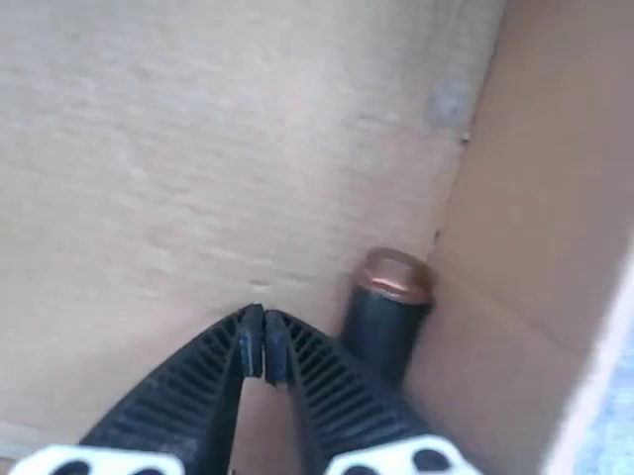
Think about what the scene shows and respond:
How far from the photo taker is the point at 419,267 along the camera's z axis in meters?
0.14

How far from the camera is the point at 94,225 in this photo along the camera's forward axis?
0.13 meters

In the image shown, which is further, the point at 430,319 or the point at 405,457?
the point at 430,319

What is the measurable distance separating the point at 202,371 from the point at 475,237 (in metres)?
0.08

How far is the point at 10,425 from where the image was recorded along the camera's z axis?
0.14 meters

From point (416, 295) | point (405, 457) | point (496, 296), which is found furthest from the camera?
point (416, 295)

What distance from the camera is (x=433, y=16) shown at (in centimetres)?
12.7

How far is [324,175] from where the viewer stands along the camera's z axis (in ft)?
0.44

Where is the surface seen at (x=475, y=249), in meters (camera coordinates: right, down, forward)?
(0.040, 0.003, 0.121)

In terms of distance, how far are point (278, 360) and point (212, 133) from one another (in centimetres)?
6.8

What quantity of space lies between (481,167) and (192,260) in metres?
0.09

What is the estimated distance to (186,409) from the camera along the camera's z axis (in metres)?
0.09

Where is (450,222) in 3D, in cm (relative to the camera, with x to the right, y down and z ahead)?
(3.8, -0.5, 13.6)

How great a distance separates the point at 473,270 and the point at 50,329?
0.13m

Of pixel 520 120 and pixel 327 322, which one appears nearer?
pixel 520 120

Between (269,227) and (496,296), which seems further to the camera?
(269,227)

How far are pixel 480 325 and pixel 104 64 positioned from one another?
12.4cm

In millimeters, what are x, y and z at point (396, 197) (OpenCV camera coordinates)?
(21, -12, 137)

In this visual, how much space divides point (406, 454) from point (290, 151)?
87 millimetres

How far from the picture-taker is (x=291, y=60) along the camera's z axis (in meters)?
0.13

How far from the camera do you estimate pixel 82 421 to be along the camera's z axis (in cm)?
14.4

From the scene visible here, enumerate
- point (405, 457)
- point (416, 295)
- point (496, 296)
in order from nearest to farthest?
point (405, 457), point (496, 296), point (416, 295)

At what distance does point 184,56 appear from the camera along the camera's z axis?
12.7 cm
